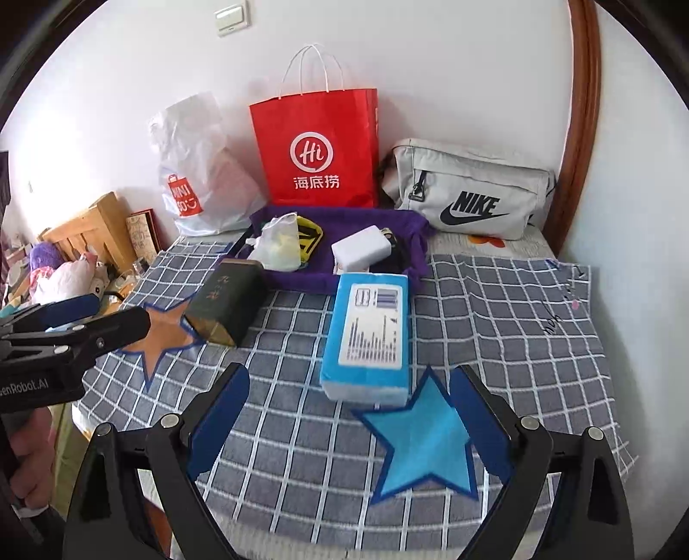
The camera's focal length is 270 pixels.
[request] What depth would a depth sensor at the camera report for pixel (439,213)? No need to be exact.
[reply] 0.48m.
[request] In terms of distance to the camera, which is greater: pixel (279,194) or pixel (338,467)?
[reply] Pixel (279,194).
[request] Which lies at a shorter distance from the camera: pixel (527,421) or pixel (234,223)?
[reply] Pixel (527,421).
